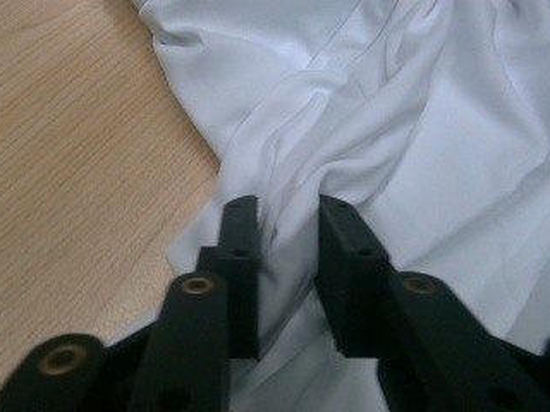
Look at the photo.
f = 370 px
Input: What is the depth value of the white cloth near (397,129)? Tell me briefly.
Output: 0.123 m, roughly.
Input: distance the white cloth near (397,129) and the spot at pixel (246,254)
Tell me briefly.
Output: roughly 0.073 m
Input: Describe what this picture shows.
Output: Black gripper fingers are positioned around a gathered part of a white cloth lying on a light wood-grain surface.
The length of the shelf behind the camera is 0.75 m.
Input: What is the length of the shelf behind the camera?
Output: 0.75 m
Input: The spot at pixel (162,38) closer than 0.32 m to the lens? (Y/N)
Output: Y.
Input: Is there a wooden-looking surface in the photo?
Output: Yes, a light brown surface with wood grain is visible.
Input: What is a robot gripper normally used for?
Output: Grasping and holding objects
